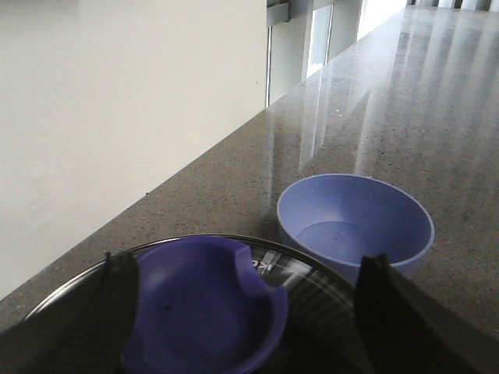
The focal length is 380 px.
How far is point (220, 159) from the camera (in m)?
0.58
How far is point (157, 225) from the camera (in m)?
0.45
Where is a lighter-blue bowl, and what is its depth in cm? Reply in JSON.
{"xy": [338, 218], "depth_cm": 44.3}
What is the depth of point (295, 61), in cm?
154.0
